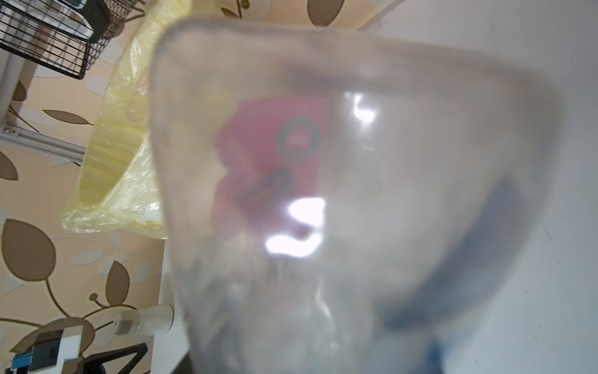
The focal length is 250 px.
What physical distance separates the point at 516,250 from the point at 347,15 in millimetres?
466

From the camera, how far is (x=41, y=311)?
0.59 m

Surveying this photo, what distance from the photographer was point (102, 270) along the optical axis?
2.290 feet

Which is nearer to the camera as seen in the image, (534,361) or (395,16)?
(534,361)

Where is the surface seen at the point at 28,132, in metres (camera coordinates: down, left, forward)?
(-0.134, 0.693, 0.638)

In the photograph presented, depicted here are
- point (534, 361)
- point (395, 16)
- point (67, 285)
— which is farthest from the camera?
point (67, 285)

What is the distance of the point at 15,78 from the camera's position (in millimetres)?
483

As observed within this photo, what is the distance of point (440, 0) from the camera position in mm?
384

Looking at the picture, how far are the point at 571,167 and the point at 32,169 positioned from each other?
1054 mm

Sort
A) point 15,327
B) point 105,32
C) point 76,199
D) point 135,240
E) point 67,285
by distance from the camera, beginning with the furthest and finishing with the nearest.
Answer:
point 135,240, point 67,285, point 15,327, point 105,32, point 76,199

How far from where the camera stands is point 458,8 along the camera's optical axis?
0.36m

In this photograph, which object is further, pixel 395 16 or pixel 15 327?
pixel 15 327

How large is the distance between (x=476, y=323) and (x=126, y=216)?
1.210 ft

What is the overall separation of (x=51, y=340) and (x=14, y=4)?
0.38 metres

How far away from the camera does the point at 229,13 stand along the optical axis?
450 millimetres

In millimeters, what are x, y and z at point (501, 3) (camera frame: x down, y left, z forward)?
(-244, -286, 323)

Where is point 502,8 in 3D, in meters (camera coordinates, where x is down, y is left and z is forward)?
(-0.235, -0.284, 0.321)

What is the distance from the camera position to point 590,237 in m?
0.23

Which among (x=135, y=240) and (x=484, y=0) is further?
(x=135, y=240)

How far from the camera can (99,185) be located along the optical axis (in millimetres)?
311

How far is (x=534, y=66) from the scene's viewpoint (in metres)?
0.28

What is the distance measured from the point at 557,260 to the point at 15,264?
96.3cm

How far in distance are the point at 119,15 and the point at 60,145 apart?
59.2 cm
